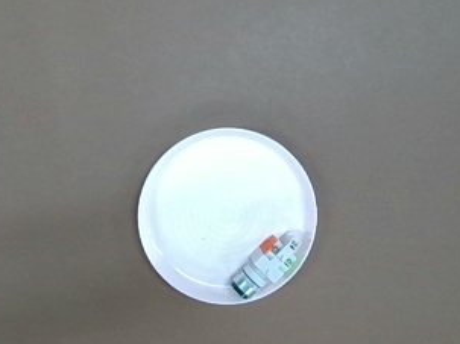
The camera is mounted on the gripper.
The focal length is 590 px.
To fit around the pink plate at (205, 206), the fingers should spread 19 centimetres.
